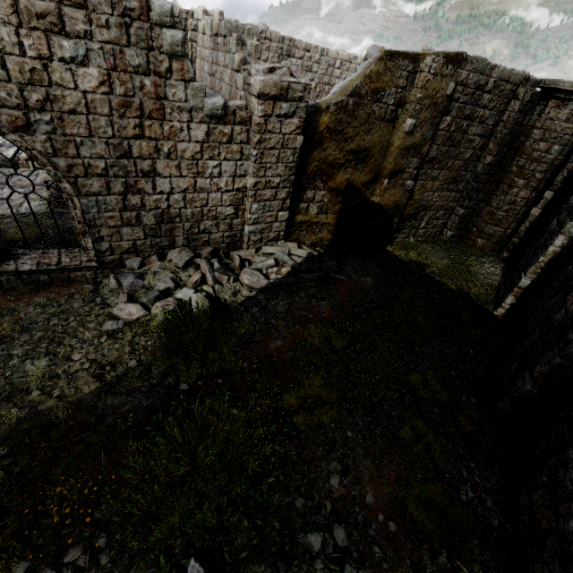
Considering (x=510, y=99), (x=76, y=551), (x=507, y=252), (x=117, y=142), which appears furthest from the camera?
(x=507, y=252)

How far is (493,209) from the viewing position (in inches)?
474

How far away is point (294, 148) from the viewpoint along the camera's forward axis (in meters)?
7.61

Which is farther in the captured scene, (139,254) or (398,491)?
(139,254)

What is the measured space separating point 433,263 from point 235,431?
31.7 feet

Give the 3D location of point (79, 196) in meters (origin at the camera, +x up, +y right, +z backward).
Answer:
(2.08, -4.80, -6.63)

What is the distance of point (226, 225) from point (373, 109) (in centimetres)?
533

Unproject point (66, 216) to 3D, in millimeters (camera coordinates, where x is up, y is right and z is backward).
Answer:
(2649, -8283, -10797)

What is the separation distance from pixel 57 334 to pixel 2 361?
953 mm

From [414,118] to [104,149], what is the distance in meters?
8.43

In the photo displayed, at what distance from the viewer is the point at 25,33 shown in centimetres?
488

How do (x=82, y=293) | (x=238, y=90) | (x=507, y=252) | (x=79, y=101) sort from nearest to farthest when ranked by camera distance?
(x=79, y=101) < (x=82, y=293) < (x=238, y=90) < (x=507, y=252)

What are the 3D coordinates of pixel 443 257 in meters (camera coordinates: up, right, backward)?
(1.19, 6.45, -11.77)

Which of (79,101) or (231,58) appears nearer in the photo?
(79,101)

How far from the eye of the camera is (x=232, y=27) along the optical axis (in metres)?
9.07

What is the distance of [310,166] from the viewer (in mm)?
8414

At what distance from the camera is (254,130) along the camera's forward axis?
698 cm

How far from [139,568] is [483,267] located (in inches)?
517

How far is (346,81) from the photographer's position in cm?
770

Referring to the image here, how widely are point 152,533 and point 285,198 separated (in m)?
7.74

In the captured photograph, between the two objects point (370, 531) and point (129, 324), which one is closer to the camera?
point (370, 531)

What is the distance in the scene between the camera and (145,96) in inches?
236

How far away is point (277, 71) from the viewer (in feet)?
22.8
